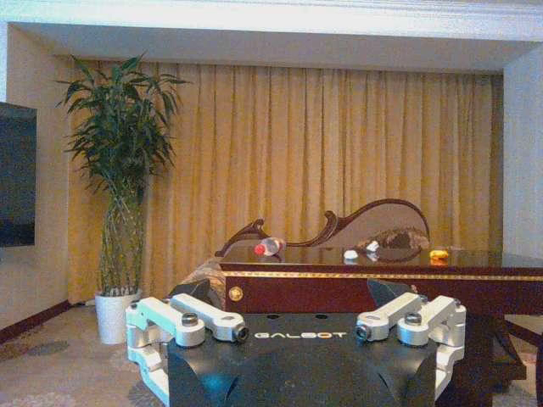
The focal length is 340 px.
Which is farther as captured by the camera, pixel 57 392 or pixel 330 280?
pixel 57 392

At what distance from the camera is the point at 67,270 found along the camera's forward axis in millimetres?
3094

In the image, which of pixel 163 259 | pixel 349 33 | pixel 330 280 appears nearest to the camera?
pixel 330 280

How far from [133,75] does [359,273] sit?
2.838 m

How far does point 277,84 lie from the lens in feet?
10.480

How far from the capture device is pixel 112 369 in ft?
6.570

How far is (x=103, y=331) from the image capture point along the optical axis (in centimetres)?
236.7

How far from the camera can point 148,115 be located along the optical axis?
2546 mm

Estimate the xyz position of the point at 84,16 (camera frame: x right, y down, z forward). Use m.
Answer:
(-1.337, -1.357, 2.349)

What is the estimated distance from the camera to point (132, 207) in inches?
98.95

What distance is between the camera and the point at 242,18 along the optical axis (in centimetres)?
237.9

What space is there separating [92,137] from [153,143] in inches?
16.07

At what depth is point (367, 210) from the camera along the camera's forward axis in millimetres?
2663

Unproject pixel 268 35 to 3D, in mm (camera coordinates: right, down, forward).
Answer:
(-33, -1281, 2467)

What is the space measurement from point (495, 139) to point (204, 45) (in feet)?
9.418

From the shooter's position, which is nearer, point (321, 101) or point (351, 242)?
point (351, 242)

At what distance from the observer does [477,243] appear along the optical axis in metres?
3.239

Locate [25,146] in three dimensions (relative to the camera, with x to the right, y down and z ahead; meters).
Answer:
(-1.677, -0.417, 2.247)

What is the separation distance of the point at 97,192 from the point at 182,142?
0.922m

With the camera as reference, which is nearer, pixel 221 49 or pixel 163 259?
pixel 221 49

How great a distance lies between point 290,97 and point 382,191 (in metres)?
1.263

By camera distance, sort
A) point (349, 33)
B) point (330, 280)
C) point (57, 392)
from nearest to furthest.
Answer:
point (330, 280) → point (57, 392) → point (349, 33)

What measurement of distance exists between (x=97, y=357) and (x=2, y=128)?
1.609 meters
